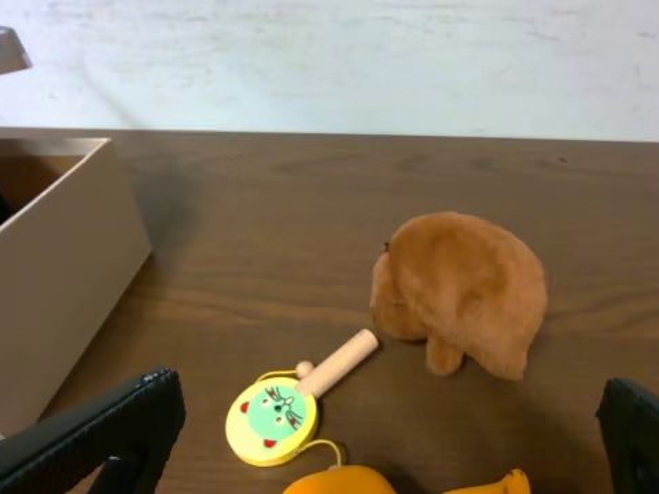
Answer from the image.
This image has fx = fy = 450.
1. Moving the plush the greatest distance sideways to touch a side border, which border, left or right, would it touch?
Left.
2. Suppose a robot drags the plush a little to the right. Relative to the image, is that away from the centre or toward the centre?
Away from the centre.
3. Placing a thin print of this photo face up on a lightbox and looking down, which side would the square white cardboard box at pixel [41, 279] appear on: left or right?
Left.
